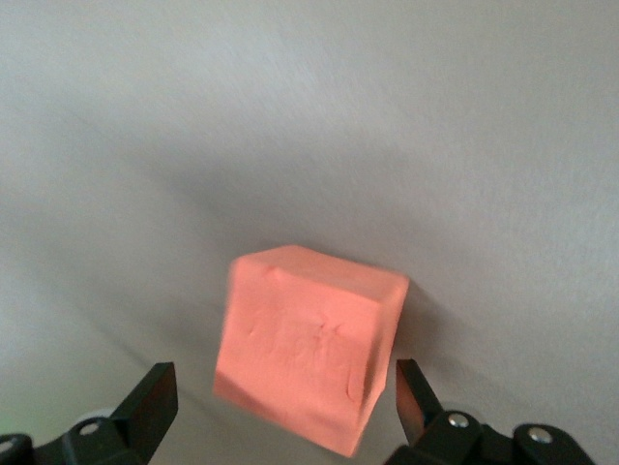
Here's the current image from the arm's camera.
The block at 308,341 appears at a camera distance of 0.14 meters.
Seen from the camera, the surface at 266,392 lies at a depth of 0.15 meters.
The surface at 512,374 has a depth from the camera of 0.16 meters.
Depth comparison of the surface at 515,215 and the surface at 476,436: the farther is the surface at 515,215.
